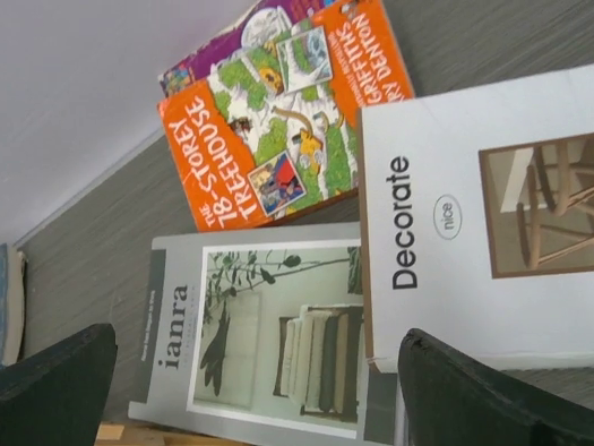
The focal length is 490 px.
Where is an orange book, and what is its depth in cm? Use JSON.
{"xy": [260, 121], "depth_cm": 38.2}
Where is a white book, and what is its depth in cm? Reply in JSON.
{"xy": [553, 191], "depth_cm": 25.3}
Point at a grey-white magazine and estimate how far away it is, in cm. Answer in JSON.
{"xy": [257, 376], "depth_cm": 35.3}
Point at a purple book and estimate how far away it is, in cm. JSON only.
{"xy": [264, 23], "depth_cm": 43.0}
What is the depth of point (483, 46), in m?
0.35
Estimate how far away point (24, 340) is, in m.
0.57
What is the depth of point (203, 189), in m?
0.41
